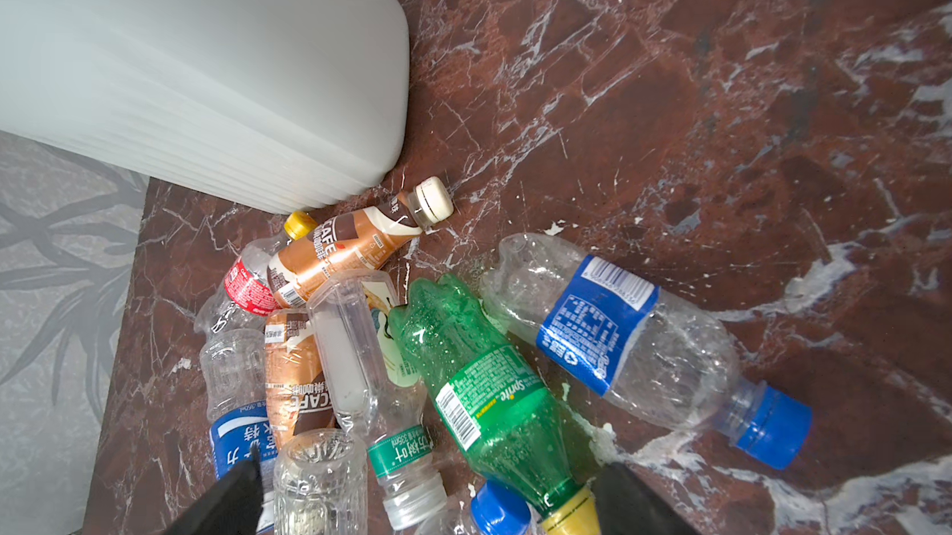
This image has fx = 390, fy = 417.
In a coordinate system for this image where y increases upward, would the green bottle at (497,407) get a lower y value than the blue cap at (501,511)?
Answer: No
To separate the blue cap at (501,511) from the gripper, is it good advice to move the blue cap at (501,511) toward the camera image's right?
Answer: Yes
